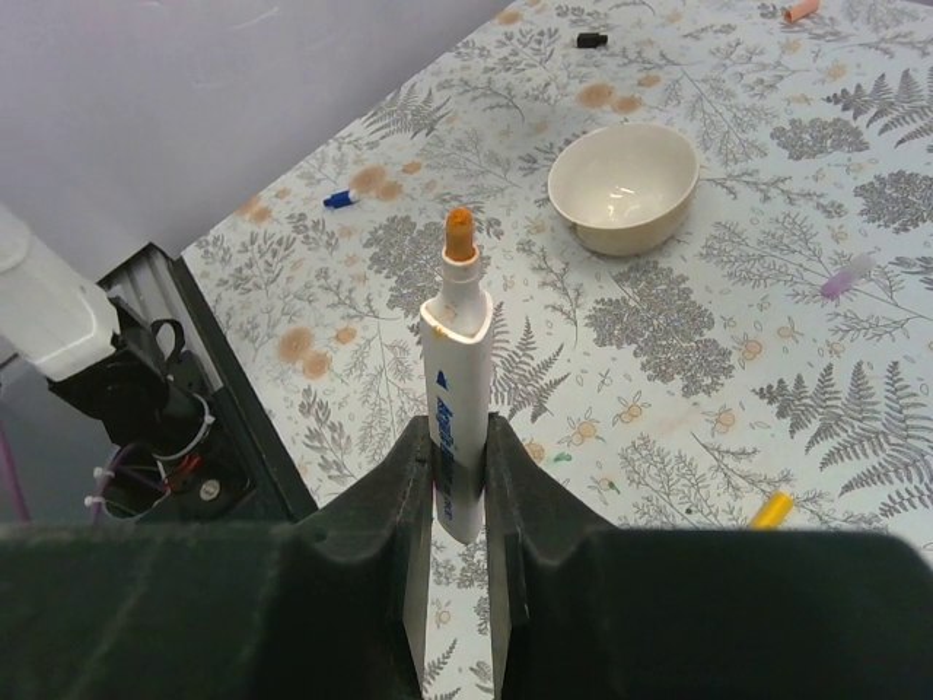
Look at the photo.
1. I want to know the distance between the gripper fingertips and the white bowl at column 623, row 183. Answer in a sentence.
The straight-line distance between the gripper tips and the white bowl at column 623, row 183 is 40.9 centimeters.
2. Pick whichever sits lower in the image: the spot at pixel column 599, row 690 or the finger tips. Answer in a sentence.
The spot at pixel column 599, row 690 is lower in the image.
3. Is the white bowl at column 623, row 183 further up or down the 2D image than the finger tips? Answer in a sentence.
In the 2D image, the white bowl at column 623, row 183 appears further up.
